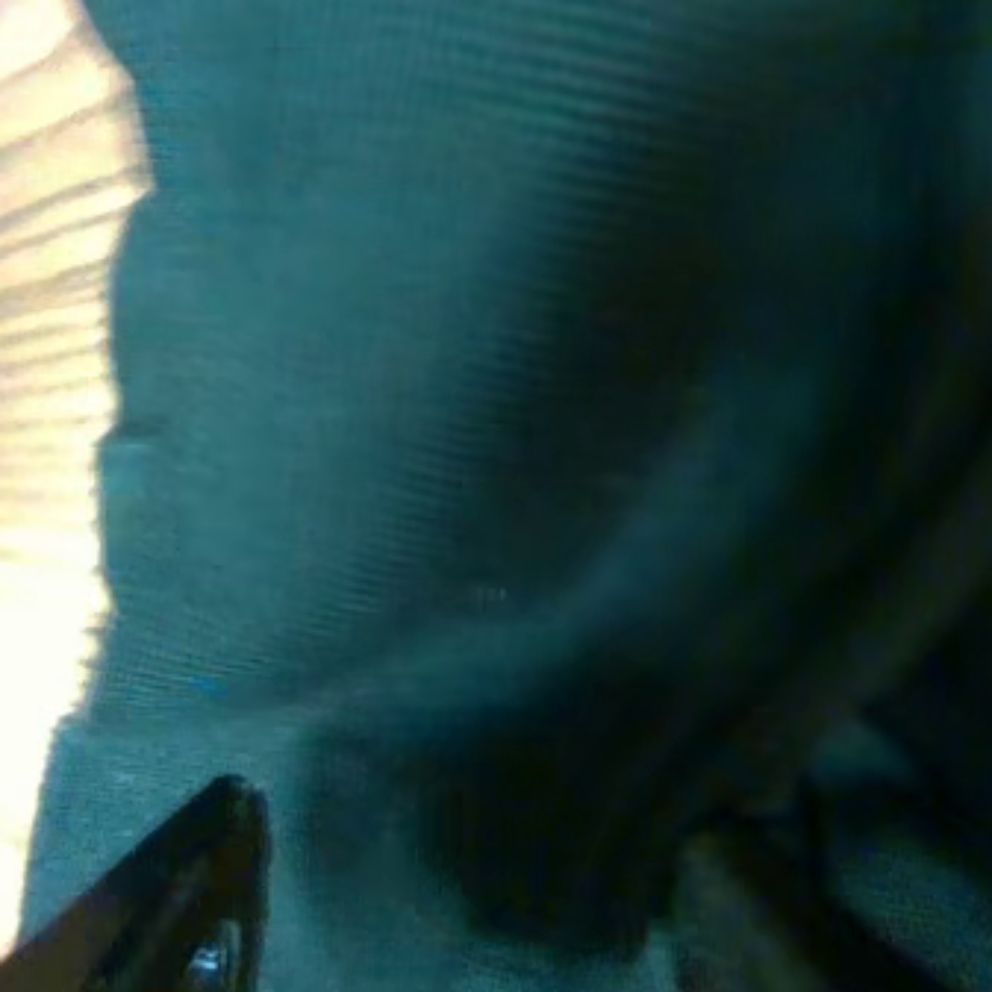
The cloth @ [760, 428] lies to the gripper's right.
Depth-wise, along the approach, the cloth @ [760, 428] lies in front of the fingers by 1.8 inches.
